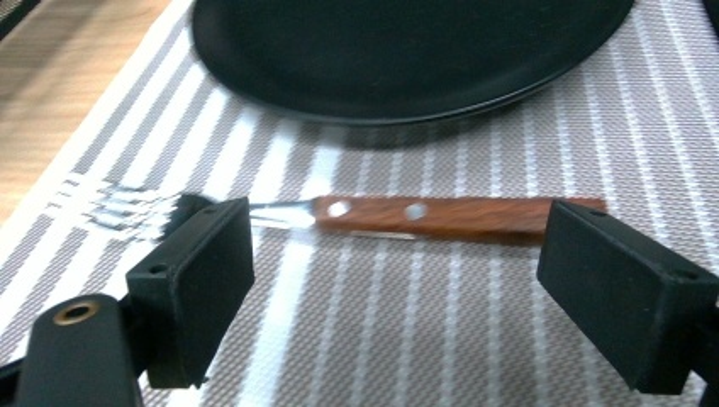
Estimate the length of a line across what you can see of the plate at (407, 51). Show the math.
Actual size ≈ 15.3 cm
Edges: (202, 62), (580, 62)
Apparent size = 580 − 202 = 378 px
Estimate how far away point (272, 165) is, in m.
0.161
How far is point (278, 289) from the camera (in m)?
0.130
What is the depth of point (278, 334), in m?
0.122
